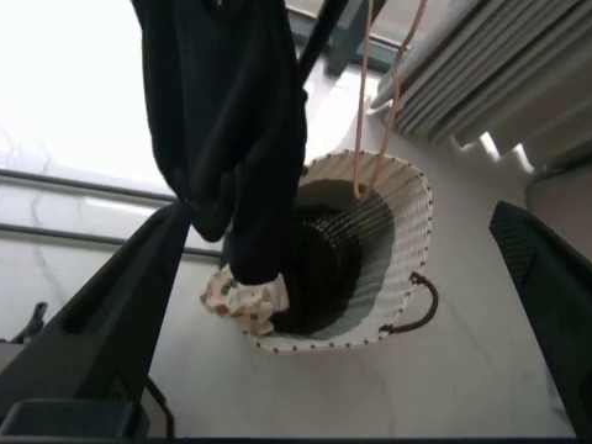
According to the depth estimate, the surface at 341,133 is 1.47 m from the camera.
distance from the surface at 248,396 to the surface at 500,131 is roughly 1.35 m
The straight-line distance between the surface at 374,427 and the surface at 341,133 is 1.01 m.
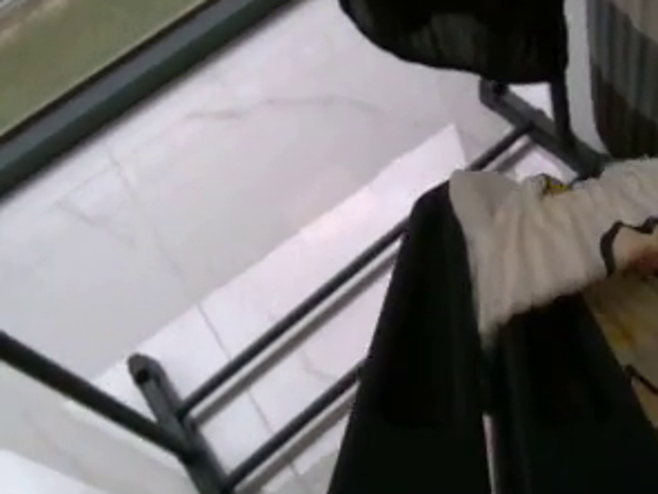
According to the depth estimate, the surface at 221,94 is 1.56 m from the camera.
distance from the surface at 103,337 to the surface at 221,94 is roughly 0.56 m
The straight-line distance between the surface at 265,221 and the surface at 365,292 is 0.26 m.
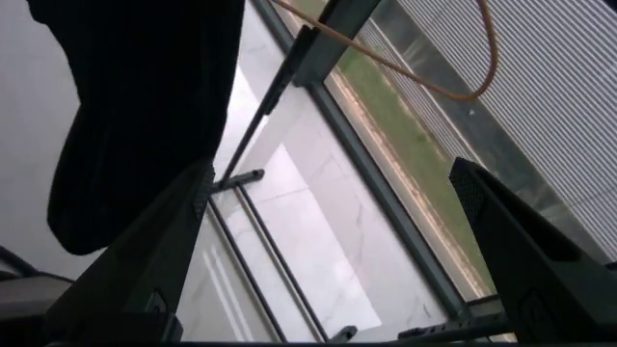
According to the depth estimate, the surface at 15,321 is 0.50 m from the camera.
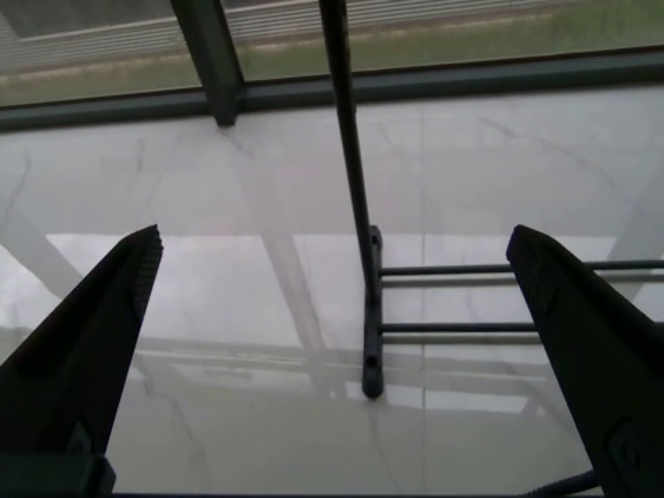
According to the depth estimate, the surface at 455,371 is 0.95 m from the camera.
